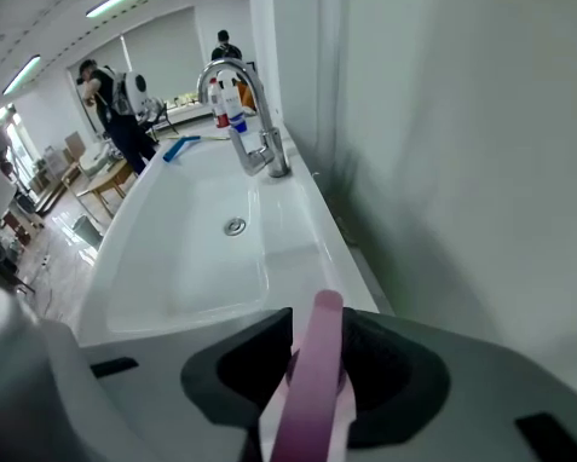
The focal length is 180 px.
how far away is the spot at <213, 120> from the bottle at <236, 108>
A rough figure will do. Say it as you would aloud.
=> Three hundred fifty-seven centimetres
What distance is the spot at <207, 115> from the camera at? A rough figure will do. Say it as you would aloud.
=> Three hundred forty-seven centimetres
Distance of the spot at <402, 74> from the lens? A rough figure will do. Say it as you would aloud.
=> Twenty-two centimetres
